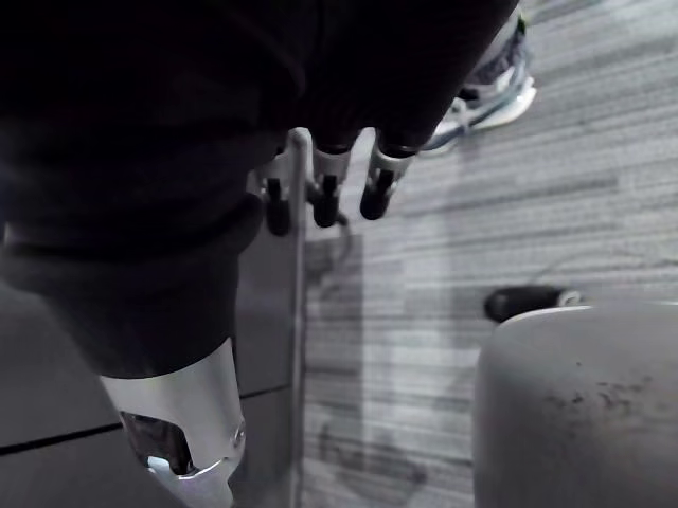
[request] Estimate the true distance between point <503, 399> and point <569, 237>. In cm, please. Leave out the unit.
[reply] 46.3
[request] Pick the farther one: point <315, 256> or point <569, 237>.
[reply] point <315, 256>
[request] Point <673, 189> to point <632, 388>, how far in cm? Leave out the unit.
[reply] 52.0
